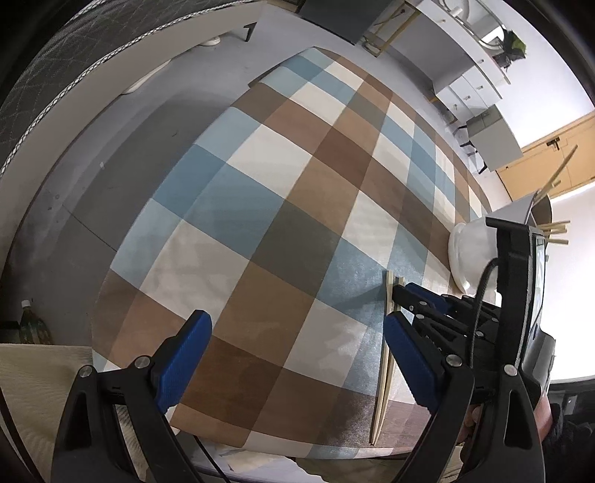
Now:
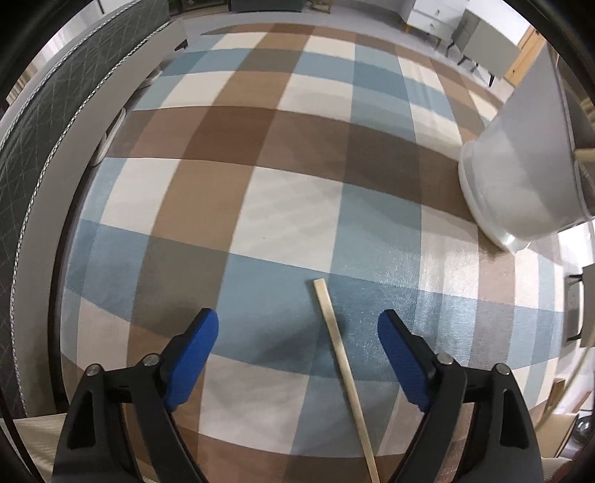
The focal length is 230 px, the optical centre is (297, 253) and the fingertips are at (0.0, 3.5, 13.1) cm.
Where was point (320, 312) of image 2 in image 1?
[385, 290]
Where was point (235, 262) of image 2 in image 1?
[343, 244]
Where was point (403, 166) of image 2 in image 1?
[424, 223]
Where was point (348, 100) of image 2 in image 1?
[407, 170]
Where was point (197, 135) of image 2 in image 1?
[323, 144]
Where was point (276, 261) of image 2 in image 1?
[364, 252]
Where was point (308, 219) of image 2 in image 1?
[381, 234]
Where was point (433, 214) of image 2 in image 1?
[432, 257]
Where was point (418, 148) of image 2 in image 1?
[433, 216]
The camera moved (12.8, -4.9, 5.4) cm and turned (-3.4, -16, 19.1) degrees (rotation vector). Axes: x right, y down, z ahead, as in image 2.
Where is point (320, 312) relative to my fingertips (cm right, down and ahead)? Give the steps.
Match in image 1: (385, 290)
Lens distortion: small
Without the rotation = (385, 290) rotated by (3.4, 16, -19.1) degrees = (475, 234)
Parallax in x = 475 - 320 = 155 px
Pixels from centre = 475 - 297 = 178 px
Depth = (focal length * move right - pixels from centre * move ahead) / parallax = (230 * 12.8 - 178 * 5.4) / 155 = (2944 - 961.2) / 155 = 1982.8 / 155 = 12.8 cm
Right of the camera ~ 1.4 cm
Down from the camera ~ 3.4 cm
Offset = (right, down, depth) - fingertips = (1.4, 3.4, 12.8) - (0.0, 3.5, 13.1) = (1.4, -0.1, -0.3) cm
Between the fingers? yes
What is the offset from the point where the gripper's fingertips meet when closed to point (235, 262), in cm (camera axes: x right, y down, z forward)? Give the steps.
Match in image 1: (343, 244)
Lens distortion: small
Without the rotation = (343, 244) rotated by (3.4, 16, -19.1) degrees = (406, 201)
Parallax in x = 406 - 235 = 171 px
Pixels from centre = 406 - 297 = 109 px
Depth = (focal length * move right - pixels from centre * move ahead) / parallax = (230 * 12.8 - 109 * 5.4) / 171 = (2944 - 588.6) / 171 = 2355.4 / 171 = 13.8 cm
Right of the camera = (x - centre x) * depth / focal length = (235 - 297) * 13.8 / 230 = -3.7 cm
Down from the camera = (y - centre y) * depth / focal length = (262 - 253) * 13.8 / 230 = 0.5 cm
Offset = (right, down, depth) - fingertips = (-3.7, 0.5, 13.8) - (0.0, 3.5, 13.1) = (-3.7, -3.0, 0.7) cm
Between the fingers? no
